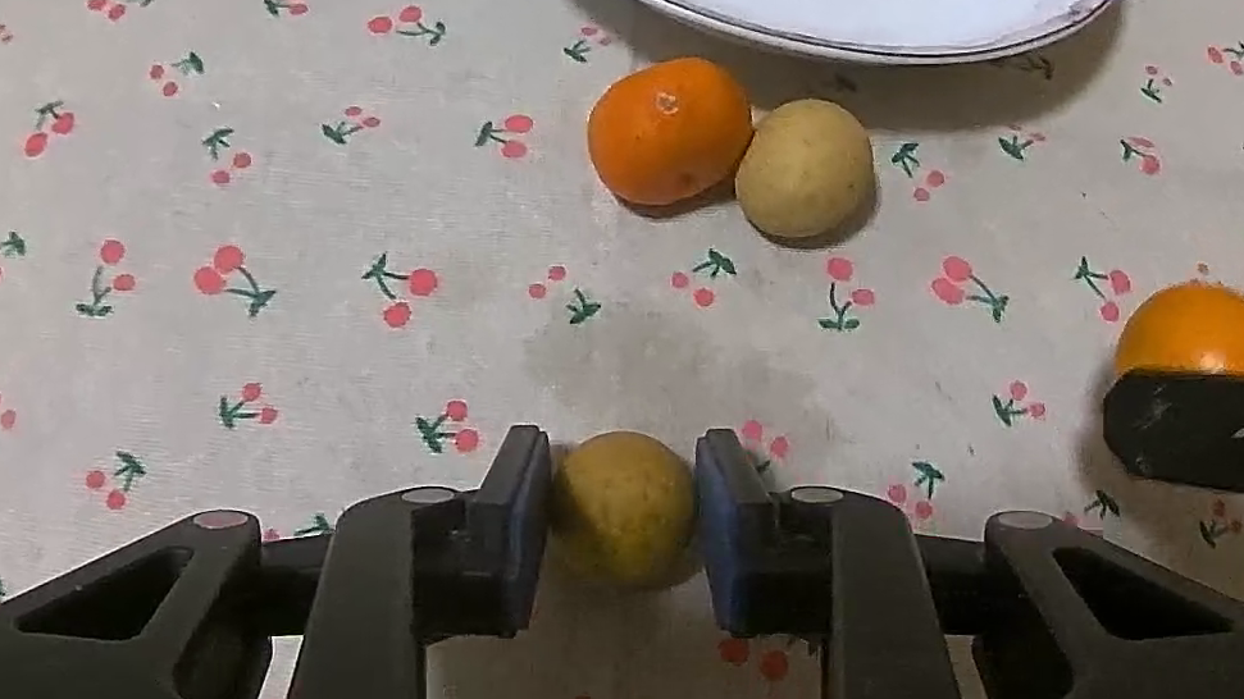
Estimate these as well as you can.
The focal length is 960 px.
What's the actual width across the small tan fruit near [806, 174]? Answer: It's about 1.1 in across.
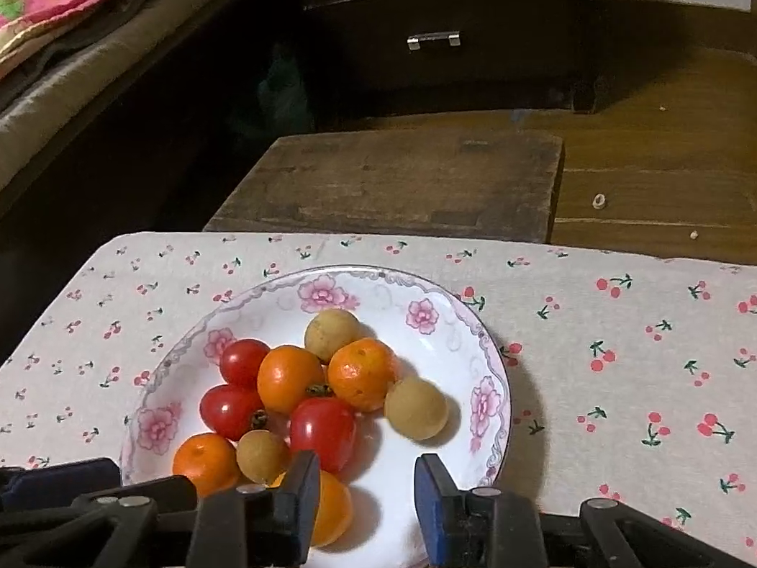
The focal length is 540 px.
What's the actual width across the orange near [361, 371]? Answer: It's about 1.2 in across.
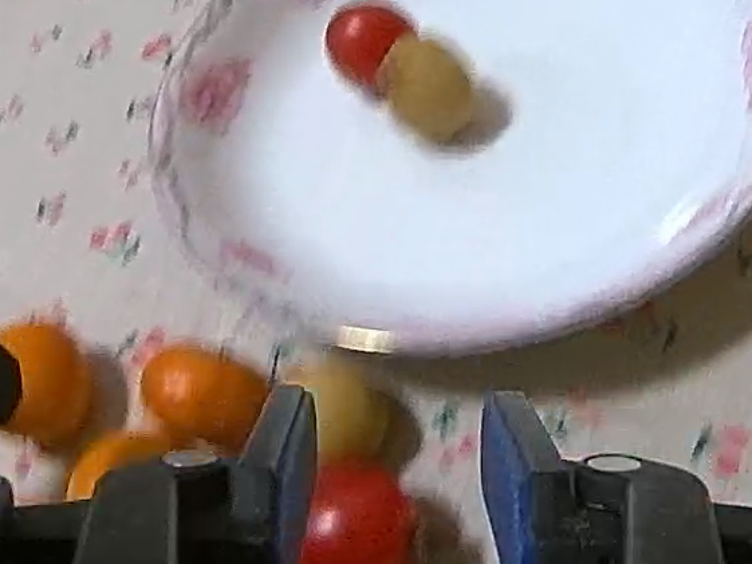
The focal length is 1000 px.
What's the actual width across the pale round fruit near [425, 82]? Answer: It's about 1.2 in across.
